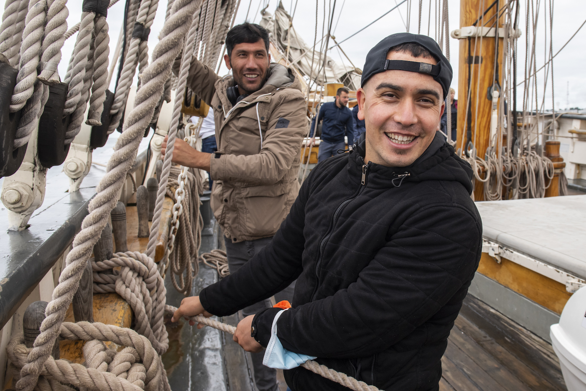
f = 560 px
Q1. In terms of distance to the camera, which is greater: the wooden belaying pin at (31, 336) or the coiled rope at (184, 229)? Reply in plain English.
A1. Of the wooden belaying pin at (31, 336) and the coiled rope at (184, 229), the more remote from the camera is the coiled rope.

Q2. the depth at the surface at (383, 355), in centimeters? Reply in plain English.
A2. Seen from the camera, the surface at (383, 355) lies at a depth of 98.8cm.

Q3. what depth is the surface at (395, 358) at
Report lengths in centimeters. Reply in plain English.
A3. The z-distance from the camera to the surface at (395, 358) is 98.7cm.

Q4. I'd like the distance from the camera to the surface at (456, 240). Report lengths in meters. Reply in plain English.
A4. The distance between the lens and the surface at (456, 240) is 0.938m.

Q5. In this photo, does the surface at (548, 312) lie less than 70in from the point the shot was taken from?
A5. No.

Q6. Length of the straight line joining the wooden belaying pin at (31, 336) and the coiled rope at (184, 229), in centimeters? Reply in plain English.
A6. The distance separating the wooden belaying pin at (31, 336) and the coiled rope at (184, 229) is roughly 104.5cm.

